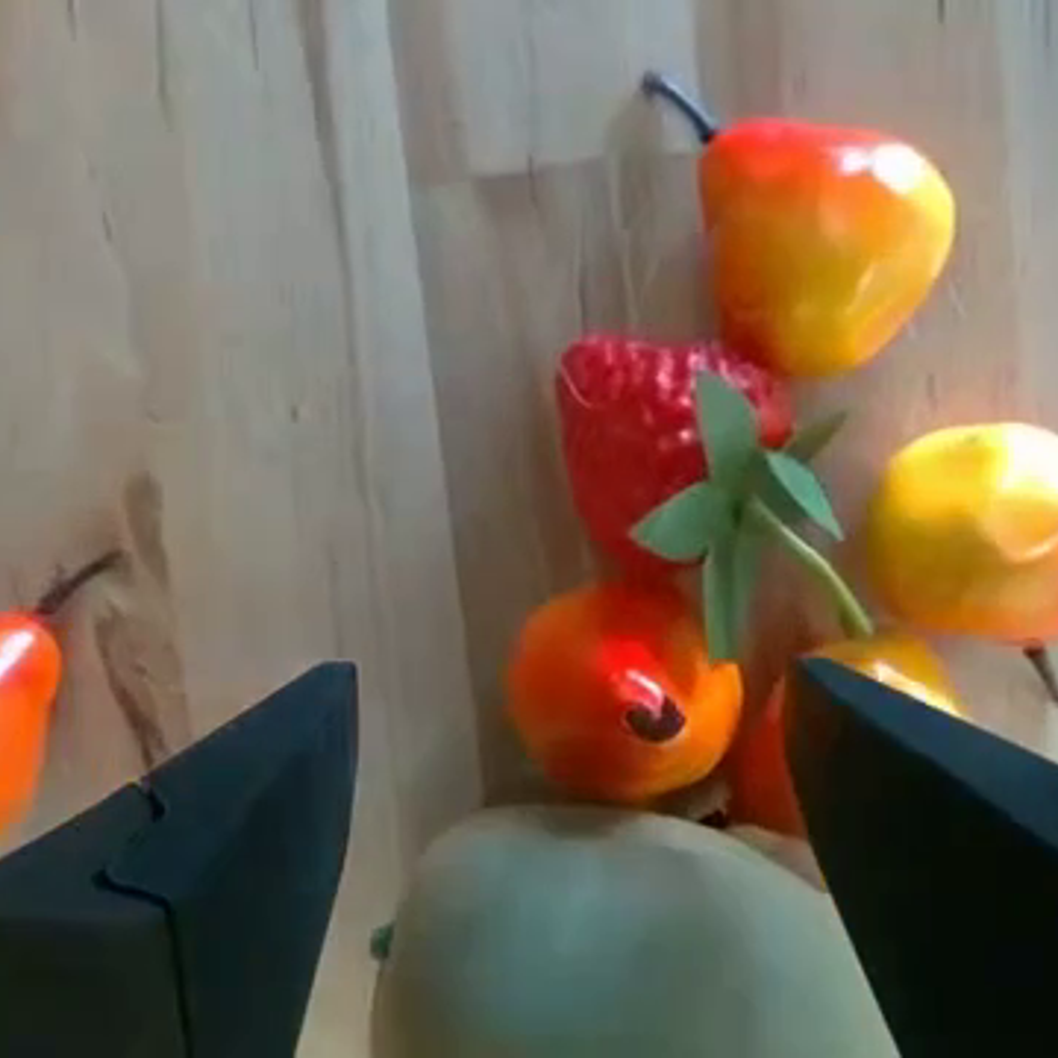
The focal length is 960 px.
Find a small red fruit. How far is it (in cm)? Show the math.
Position in the image: (627, 377)
Endpoints: (579, 513), (717, 345)
Span in pixels = √((717 - 579)² + (513 - 345)²) = 217 px
Actual span ≈ 2.8 cm
Depth = focal length × actual span / span in pixels = 960 × 2.8 / 217 = 12.4 cm
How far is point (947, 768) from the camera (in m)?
0.08
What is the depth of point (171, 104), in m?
0.14
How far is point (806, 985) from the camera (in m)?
0.11
